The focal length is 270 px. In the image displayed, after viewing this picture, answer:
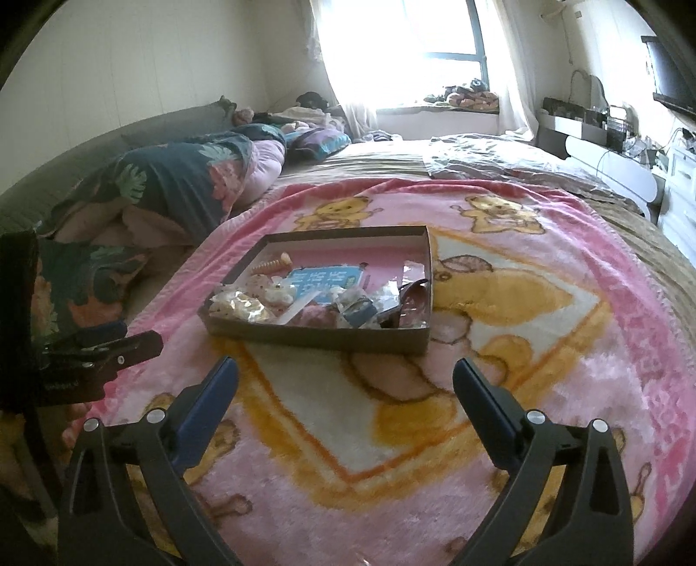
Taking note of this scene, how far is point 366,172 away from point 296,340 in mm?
824

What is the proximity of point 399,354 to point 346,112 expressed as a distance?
2.65m

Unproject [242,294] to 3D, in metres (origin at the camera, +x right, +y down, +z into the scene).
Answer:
(-0.136, 0.011, 0.336)

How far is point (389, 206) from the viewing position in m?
0.59

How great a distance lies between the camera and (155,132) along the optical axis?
3.699 feet

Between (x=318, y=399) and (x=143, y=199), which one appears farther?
(x=143, y=199)

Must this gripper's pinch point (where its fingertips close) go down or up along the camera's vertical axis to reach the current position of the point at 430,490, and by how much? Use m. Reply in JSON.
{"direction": "down", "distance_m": 0.115}

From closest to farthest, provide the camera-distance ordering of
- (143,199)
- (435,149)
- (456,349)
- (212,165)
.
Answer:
(456,349), (143,199), (212,165), (435,149)

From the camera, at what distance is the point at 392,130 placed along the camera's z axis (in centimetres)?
239.6

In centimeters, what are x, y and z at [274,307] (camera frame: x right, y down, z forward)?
(-9.3, 2.7, 34.3)

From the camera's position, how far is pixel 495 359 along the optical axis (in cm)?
23.6

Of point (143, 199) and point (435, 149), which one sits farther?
point (435, 149)

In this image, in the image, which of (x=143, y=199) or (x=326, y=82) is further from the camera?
(x=326, y=82)

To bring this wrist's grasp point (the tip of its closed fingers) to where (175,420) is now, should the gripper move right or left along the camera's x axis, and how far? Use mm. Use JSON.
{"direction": "left", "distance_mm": 56}

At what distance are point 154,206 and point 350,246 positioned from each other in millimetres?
449

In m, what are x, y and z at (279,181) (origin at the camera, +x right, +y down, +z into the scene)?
(-0.280, -0.441, 1.045)

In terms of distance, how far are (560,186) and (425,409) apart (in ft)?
2.66

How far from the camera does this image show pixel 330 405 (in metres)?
0.23

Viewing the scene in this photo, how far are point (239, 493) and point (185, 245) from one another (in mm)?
670

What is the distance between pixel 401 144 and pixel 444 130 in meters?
1.37

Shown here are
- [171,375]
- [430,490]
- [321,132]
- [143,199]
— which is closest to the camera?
[430,490]

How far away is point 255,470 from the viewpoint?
176 mm

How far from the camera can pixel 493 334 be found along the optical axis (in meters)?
0.26

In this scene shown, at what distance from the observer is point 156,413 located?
0.07 m

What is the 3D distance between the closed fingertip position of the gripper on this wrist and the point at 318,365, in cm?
15.5

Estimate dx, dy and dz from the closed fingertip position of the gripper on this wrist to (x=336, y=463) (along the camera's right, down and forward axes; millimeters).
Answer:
(-8, 105, 51)

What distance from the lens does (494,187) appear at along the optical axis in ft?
1.93
